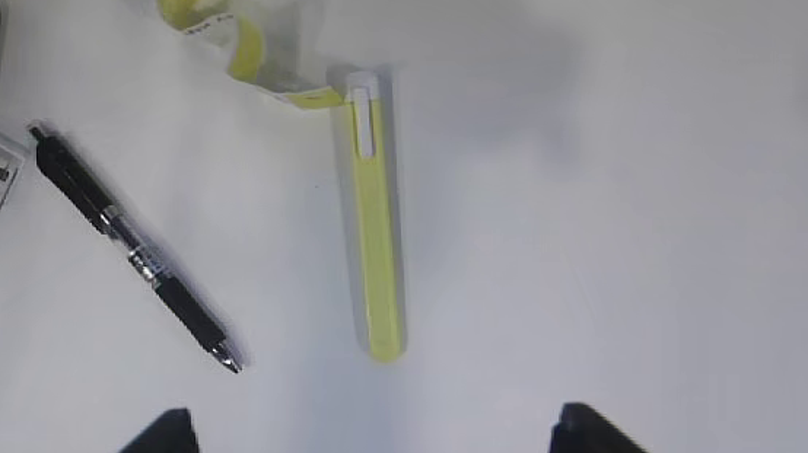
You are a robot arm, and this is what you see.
The distance separating the black pen seen at 57,162 from the fingertips is 27 cm.
